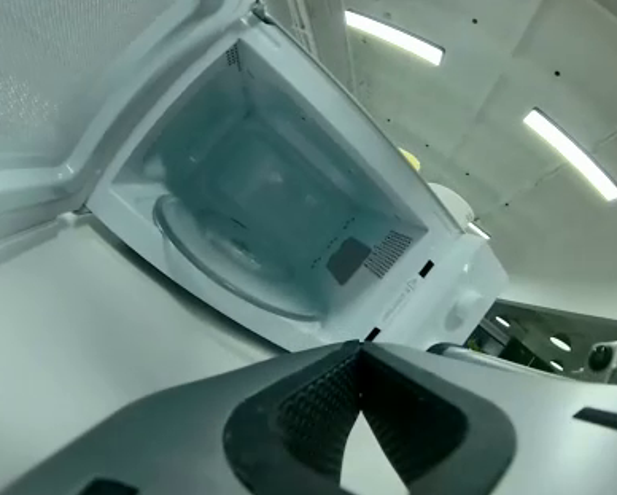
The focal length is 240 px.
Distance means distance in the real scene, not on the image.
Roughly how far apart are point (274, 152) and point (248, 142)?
0.170ft

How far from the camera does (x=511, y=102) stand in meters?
2.08

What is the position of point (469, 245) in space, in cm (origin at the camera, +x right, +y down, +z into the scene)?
(18.6, 0.2, 23.9)

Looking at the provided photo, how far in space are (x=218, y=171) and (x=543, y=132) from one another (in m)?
2.76

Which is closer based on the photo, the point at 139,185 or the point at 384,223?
the point at 139,185

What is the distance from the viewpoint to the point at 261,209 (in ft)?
1.56

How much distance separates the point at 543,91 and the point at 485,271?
11.134 ft

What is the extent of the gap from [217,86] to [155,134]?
0.09 m

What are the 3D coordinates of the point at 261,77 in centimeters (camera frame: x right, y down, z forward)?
(-5.8, -17.9, 22.4)

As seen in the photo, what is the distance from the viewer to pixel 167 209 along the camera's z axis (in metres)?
0.26

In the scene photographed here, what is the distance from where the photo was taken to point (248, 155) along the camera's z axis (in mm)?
445

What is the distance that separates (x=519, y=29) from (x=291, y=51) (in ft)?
10.61

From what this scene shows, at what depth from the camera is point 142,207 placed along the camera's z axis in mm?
216

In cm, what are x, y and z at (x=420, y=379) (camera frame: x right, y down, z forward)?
(3.5, 4.5, 7.0)

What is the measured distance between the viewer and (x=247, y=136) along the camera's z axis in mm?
433

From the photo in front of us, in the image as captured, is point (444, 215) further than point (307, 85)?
Yes

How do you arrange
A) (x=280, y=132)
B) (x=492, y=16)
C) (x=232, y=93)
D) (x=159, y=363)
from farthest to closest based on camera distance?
(x=492, y=16)
(x=280, y=132)
(x=232, y=93)
(x=159, y=363)

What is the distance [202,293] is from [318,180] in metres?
0.33

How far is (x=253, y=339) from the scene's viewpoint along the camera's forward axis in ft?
0.85

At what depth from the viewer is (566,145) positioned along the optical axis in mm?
1310

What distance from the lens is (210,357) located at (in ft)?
0.66

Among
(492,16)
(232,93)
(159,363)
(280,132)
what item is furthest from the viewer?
(492,16)
